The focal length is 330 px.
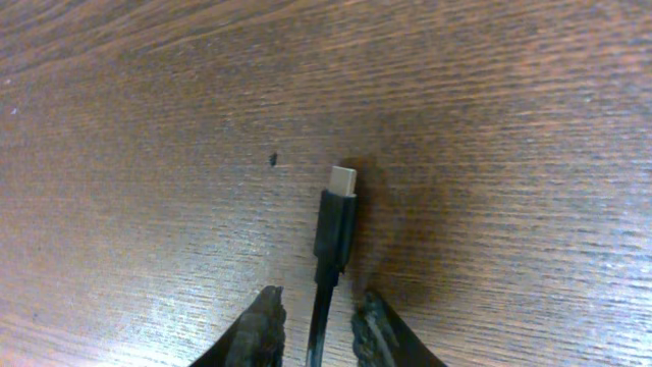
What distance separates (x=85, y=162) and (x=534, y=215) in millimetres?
167

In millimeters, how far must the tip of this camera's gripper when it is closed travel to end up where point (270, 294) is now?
17

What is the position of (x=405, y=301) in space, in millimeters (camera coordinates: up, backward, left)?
(-33, -91, -23)

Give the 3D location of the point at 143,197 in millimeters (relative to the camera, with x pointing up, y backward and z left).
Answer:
(-6, -130, 71)

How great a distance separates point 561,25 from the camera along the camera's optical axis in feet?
0.20

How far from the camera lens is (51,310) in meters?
0.20

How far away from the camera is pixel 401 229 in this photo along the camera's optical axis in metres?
0.09

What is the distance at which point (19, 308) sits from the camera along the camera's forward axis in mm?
220

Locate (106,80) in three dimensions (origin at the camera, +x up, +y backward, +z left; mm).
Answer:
(38, -123, 81)

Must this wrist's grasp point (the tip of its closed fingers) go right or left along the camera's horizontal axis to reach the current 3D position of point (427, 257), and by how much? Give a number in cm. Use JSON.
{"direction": "right", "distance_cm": 2.7}

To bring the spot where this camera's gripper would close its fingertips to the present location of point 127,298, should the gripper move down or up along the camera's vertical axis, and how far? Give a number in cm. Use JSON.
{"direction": "down", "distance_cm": 2.0}

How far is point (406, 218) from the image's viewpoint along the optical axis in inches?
3.34

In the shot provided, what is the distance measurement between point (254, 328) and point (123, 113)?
0.327ft

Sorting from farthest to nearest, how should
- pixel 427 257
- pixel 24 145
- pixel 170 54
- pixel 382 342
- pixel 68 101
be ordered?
pixel 24 145, pixel 68 101, pixel 170 54, pixel 427 257, pixel 382 342

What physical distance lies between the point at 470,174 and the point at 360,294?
4.7 centimetres

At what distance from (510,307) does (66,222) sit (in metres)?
0.19

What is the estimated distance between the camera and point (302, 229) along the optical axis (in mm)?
100

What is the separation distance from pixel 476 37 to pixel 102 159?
0.14m

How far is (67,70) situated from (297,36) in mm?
107

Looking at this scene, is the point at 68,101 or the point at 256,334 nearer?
the point at 256,334

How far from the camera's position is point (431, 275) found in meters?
0.09

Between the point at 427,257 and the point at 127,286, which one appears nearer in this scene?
the point at 427,257

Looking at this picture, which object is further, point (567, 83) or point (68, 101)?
point (68, 101)

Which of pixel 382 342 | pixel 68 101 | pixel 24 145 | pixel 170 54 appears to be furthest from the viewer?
pixel 24 145

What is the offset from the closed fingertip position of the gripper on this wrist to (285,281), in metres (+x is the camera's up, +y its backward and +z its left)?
(0.002, -0.014, 0.012)

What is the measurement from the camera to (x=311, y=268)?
0.10 metres

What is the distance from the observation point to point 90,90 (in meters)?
0.13
